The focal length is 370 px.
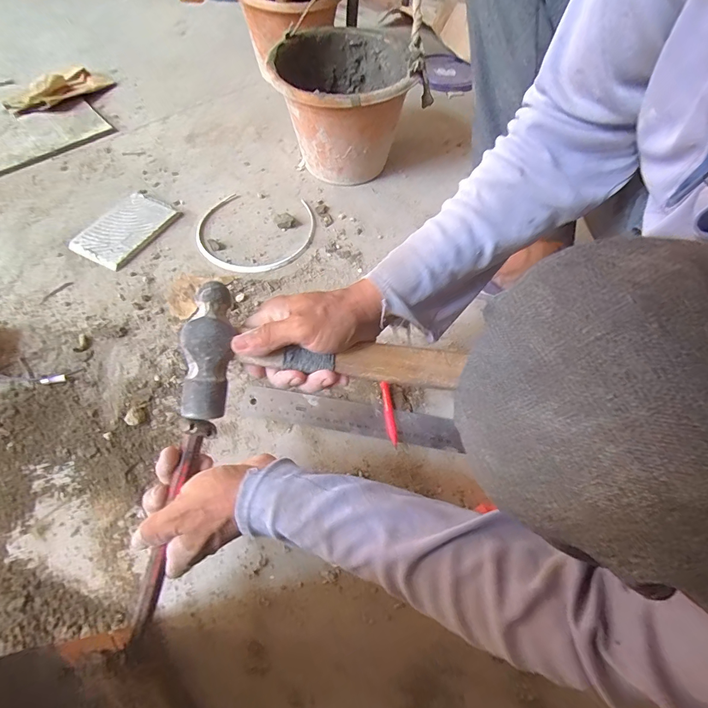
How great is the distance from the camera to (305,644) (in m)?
0.356

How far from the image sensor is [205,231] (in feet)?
2.009

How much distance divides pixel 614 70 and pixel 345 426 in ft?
1.282

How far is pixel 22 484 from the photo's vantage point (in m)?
0.409

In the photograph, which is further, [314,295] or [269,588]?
[269,588]

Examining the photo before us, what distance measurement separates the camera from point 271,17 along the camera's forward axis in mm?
725

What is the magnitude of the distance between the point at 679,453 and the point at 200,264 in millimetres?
611

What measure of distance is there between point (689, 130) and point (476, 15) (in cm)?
26.4

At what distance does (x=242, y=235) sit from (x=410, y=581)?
0.557 m

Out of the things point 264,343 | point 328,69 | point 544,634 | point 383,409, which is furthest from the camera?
point 328,69

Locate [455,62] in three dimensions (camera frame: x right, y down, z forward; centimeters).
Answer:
(25.4, -72.9, 93.2)

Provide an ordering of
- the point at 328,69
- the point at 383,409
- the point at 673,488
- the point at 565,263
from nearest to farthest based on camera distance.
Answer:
1. the point at 673,488
2. the point at 565,263
3. the point at 383,409
4. the point at 328,69

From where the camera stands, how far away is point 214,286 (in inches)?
11.85

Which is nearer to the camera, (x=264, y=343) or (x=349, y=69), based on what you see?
(x=264, y=343)

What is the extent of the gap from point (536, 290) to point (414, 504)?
0.197m

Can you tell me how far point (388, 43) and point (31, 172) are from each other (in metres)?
0.664

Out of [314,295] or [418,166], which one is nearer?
[314,295]

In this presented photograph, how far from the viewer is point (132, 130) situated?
741mm

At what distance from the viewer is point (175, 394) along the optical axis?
472 mm

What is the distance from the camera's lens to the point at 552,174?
0.295 metres

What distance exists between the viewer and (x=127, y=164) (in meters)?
0.682

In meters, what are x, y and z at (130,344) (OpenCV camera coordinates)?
(-0.302, -0.012, 0.505)

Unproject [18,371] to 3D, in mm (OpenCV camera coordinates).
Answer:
(-425, 22, 473)
